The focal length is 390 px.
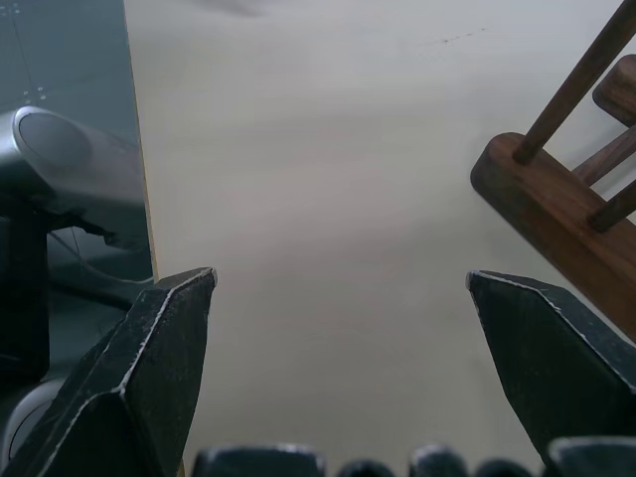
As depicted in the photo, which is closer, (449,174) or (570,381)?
(570,381)

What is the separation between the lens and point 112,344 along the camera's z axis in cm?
6.2

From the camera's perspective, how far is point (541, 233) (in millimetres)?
161

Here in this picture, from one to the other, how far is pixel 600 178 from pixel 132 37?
24.4cm

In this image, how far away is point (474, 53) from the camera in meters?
0.212

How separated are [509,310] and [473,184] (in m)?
0.102

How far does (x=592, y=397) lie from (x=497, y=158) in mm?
123

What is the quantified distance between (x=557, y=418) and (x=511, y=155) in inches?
4.88

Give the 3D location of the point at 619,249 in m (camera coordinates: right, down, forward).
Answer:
(0.118, 0.004, 0.151)

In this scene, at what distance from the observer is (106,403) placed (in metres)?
0.055

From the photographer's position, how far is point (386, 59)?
20.7cm

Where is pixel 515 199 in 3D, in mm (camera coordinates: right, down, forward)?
(83, -17, 163)

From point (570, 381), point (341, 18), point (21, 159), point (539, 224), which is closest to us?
point (570, 381)

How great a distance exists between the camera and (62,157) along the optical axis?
0.331 m

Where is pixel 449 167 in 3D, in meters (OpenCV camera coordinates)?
(0.060, -0.032, 0.176)

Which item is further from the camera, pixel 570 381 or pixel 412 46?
pixel 412 46

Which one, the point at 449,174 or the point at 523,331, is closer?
the point at 523,331

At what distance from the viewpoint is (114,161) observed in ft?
1.223

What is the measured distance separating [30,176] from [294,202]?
0.272m

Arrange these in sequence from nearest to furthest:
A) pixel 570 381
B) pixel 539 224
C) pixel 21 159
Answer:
pixel 570 381 → pixel 539 224 → pixel 21 159

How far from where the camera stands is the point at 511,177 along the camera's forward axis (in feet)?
0.529

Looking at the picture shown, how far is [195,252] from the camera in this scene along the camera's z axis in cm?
14.7

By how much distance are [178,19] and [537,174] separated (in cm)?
20.1
